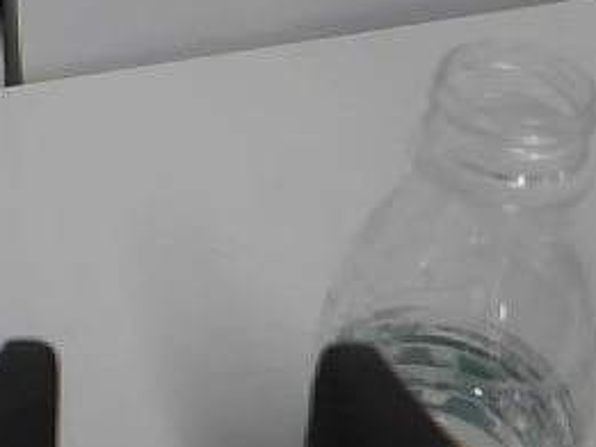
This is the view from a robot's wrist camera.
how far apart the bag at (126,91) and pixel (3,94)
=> not in this picture
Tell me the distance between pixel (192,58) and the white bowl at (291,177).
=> not in view
Do you have the bottle in sight? (yes/no)
=> yes
What distance is pixel (21,395) from the camera at?
=> around 0.101 m
